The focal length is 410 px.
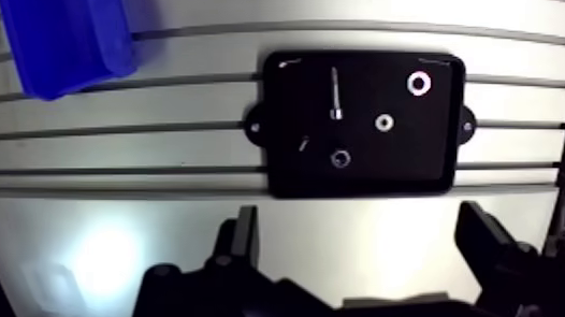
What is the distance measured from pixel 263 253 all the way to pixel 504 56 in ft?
1.141

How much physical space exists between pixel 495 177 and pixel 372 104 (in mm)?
179

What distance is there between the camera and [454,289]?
48.3 cm

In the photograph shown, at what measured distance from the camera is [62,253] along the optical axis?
487 mm

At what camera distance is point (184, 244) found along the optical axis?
1.540 feet

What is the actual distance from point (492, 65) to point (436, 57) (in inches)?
2.72

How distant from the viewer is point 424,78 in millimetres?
390

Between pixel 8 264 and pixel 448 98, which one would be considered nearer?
pixel 448 98

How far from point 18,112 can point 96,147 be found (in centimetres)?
11.8

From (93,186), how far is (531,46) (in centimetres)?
52.5

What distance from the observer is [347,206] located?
442 millimetres

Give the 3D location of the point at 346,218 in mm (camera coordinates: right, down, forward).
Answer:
(70, 66, 447)

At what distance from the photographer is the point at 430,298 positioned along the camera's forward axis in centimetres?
49.0

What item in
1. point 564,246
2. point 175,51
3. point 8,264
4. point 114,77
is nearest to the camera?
point 114,77

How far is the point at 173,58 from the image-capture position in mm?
401

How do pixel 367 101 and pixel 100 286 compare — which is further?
pixel 100 286

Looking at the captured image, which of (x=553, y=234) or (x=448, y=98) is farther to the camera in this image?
(x=553, y=234)

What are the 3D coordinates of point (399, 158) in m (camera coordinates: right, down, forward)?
(0.123, 0.000, 0.424)

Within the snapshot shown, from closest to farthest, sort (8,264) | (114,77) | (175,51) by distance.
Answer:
(114,77), (175,51), (8,264)

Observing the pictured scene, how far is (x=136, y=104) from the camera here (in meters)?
0.420

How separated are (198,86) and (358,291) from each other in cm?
30.8

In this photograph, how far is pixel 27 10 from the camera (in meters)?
0.336

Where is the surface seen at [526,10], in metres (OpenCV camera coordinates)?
(0.258, -0.158, 0.360)
